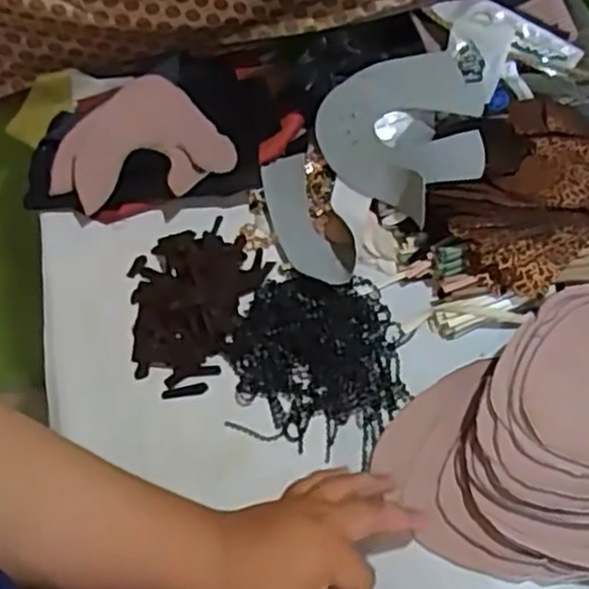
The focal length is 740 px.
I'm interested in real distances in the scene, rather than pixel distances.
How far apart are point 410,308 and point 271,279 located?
137 mm

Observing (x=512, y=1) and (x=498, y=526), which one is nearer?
(x=498, y=526)

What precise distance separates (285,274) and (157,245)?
5.38 inches

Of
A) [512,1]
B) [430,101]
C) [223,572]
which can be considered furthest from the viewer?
[512,1]

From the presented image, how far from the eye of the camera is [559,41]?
79.1 cm

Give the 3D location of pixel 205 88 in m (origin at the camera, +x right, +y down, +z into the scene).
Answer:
(-0.110, -0.254, 0.883)

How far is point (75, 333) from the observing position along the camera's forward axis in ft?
2.310

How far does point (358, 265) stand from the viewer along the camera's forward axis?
2.382 feet

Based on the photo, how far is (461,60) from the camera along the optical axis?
0.803 m

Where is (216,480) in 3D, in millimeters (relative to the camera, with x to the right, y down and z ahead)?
(-66, 155, 641)

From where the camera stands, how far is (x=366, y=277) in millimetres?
723

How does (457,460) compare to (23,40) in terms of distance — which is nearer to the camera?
(457,460)

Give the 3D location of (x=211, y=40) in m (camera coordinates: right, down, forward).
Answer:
(-0.101, -0.312, 0.873)

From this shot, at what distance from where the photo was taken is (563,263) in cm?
67.0

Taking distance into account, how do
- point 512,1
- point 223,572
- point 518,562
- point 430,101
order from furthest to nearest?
point 512,1, point 430,101, point 518,562, point 223,572

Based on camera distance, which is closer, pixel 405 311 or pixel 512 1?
pixel 405 311

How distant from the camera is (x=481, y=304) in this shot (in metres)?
0.682

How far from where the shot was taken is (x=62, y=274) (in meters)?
0.734

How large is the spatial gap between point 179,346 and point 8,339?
2.523ft

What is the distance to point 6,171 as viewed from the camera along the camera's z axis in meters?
1.084

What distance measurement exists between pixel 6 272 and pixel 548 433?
0.968m

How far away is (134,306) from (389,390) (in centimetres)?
25.5

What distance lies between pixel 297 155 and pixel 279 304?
0.584ft
